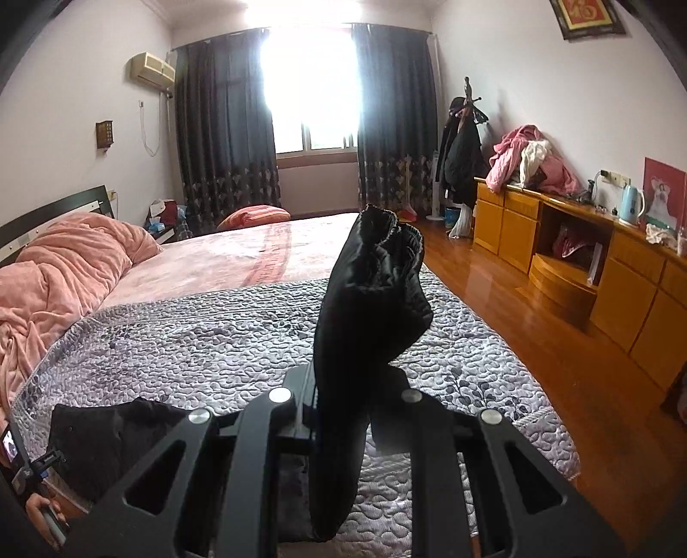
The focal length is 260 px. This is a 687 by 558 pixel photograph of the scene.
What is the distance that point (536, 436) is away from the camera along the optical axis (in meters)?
0.296

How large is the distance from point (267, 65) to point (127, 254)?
2841 mm

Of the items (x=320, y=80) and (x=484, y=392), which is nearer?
(x=484, y=392)

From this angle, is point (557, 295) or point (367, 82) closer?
point (557, 295)

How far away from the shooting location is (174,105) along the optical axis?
2.241 meters

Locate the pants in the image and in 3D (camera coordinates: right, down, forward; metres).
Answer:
(365,309), at (0.006, 0.008, 0.073)

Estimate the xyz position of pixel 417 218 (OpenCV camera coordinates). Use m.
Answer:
(0.953, -0.826, 3.323)

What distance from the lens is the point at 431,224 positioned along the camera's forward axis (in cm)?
306.4

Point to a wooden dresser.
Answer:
(601, 266)

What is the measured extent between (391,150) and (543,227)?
222.1 cm

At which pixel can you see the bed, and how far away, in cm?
(241, 258), 111.1 cm

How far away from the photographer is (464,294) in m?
1.584

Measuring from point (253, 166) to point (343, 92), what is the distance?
1.488 m

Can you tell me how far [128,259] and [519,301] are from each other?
2.345 metres

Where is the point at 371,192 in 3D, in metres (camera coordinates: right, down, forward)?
(0.334, -1.128, 3.209)

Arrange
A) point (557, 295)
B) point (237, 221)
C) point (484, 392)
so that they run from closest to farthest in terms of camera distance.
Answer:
point (484, 392) → point (557, 295) → point (237, 221)

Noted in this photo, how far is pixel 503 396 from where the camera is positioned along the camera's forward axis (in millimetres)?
388

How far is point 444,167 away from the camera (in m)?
2.317

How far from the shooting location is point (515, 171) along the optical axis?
158.9 centimetres

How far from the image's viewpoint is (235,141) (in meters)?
2.648
